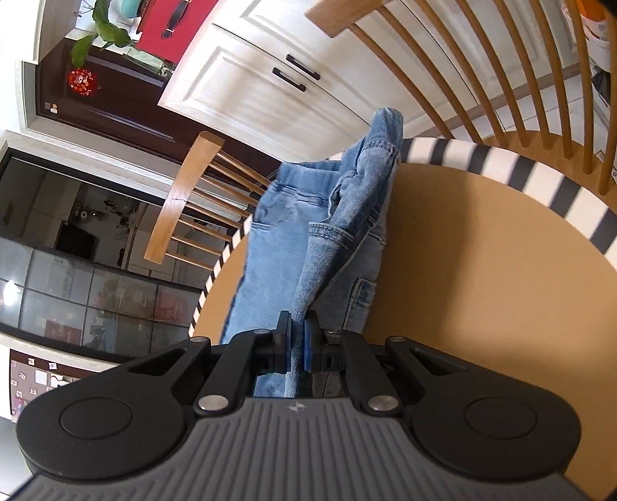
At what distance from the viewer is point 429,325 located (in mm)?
204

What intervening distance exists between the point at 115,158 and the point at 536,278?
227.2 cm

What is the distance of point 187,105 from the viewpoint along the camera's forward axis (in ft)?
3.167

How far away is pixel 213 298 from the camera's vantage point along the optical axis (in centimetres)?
57.4

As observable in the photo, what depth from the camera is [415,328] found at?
21.1 centimetres

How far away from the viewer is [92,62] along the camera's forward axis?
101.7 cm

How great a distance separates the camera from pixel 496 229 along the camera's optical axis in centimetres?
17.9

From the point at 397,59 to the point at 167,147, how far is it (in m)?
1.683

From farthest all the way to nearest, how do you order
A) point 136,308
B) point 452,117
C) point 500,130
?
point 136,308 → point 452,117 → point 500,130

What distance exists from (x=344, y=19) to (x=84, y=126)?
208.6 cm

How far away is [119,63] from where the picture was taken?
1.075 meters

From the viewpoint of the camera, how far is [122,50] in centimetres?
80.6

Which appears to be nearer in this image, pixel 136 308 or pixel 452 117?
pixel 452 117

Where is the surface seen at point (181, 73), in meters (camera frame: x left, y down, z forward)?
(0.420, -0.635, 0.815)

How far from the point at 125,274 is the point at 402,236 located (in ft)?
7.012

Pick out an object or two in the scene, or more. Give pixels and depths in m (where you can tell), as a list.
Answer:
- round tan bench (463, 270): 0.194 m
- light blue jeans (270, 247)

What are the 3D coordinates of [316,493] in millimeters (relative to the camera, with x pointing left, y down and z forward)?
(-3, 38, 33)
